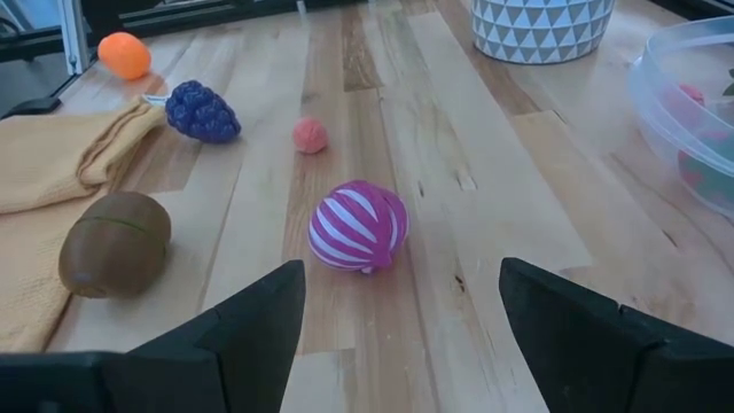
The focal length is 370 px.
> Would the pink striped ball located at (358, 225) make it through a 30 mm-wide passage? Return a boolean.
false
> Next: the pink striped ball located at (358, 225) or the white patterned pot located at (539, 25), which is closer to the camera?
the pink striped ball
